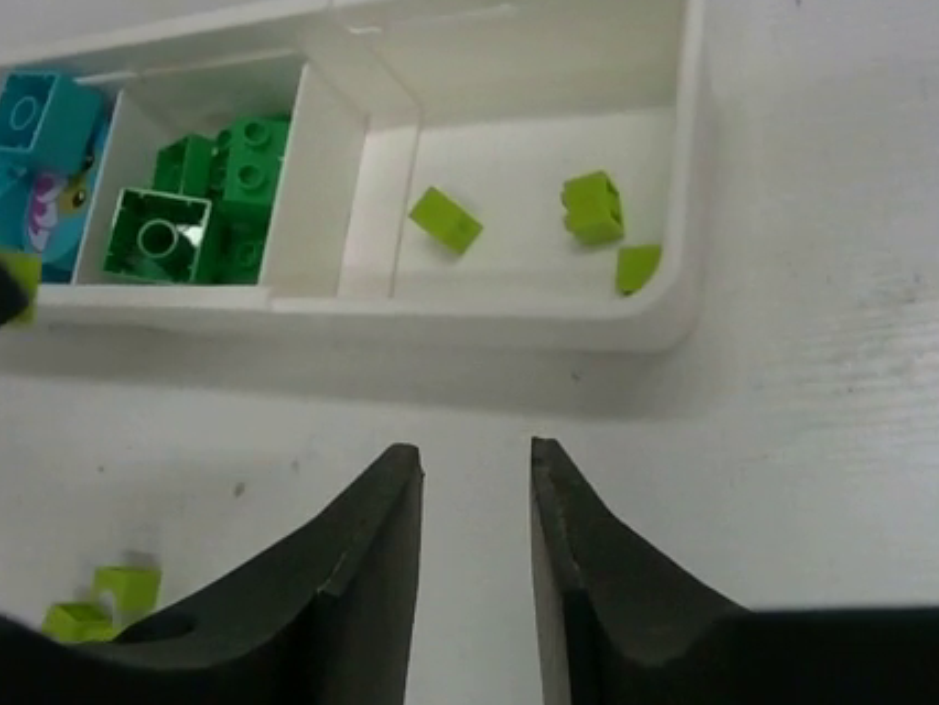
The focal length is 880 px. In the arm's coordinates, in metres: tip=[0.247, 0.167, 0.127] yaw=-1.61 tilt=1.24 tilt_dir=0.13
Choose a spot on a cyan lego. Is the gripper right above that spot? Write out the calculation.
Cyan lego: pixel (47, 111)
Going straight down, the gripper lands at: (655, 527)
Gap right in the image ≈ -0.189 m
Gap up in the image ≈ 0.147 m
Image right, in the arm's axes = (cos(yaw), sin(yaw)) = (cos(-1.61), sin(-1.61)) = (-0.039, -0.999)
Image up, in the arm's axes = (-sin(yaw), cos(yaw)) = (0.999, -0.039)
Move = gap right * image right + gap up * image up = -0.189 * (-0.039, -0.999) + 0.147 * (0.999, -0.039) = (0.154, 0.183) m
New position = tip + move = (0.247, 0.167) + (0.154, 0.183) = (0.401, 0.350) m
Distance to move = sqrt(0.154^2 + 0.183^2) = 0.239 m
Lined up (within 0.02 m)? 0.239 >= 0.02, so no
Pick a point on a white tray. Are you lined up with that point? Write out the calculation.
White tray: pixel (503, 82)
Going straight down, the gripper lands at: (655, 527)
Gap right in the image ≈ -0.035 m
Gap up in the image ≈ 0.140 m
Image right, in the arm's axes = (cos(yaw), sin(yaw)) = (cos(-1.61), sin(-1.61)) = (-0.039, -0.999)
Image up, in the arm's axes = (-sin(yaw), cos(yaw)) = (0.999, -0.039)
Move = gap right * image right + gap up * image up = -0.035 * (-0.039, -0.999) + 0.140 * (0.999, -0.039) = (0.141, 0.030) m
New position = tip + move = (0.247, 0.167) + (0.141, 0.030) = (0.388, 0.197) m
Distance to move = sqrt(0.141^2 + 0.030^2) = 0.144 m
Lined up (within 0.02 m)? 0.144 >= 0.02, so no
